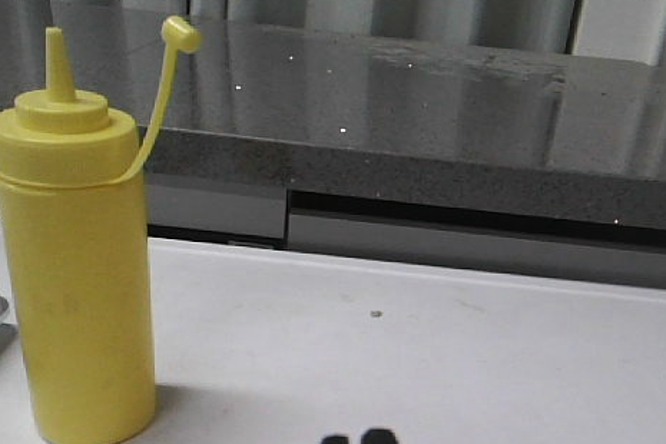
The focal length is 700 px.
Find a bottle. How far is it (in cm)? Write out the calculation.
Location: (75, 282)
Edge pixels: (50, 443), (92, 92)
Size in pixels = √((92 - 50)² + (443 - 92)²) = 354 px
Physical size ≈ 17.6 cm
Depth = focal length · physical size / size in pixels = 700 · 17.6 / 354 = 34.8 cm
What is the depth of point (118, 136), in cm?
30.3
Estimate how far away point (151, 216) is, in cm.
59.9
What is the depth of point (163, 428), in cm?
38.5
